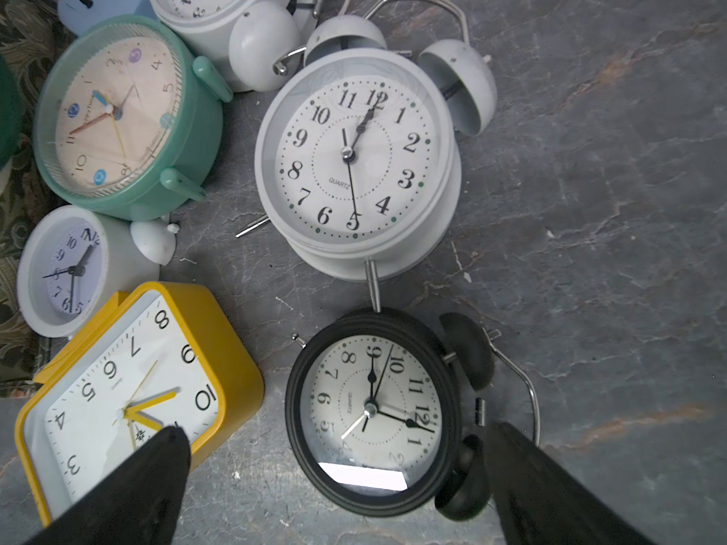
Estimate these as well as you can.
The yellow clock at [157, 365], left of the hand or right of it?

left

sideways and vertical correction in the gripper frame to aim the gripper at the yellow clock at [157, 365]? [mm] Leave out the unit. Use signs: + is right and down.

(-114, 58)

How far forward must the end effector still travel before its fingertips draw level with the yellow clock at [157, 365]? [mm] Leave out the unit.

88

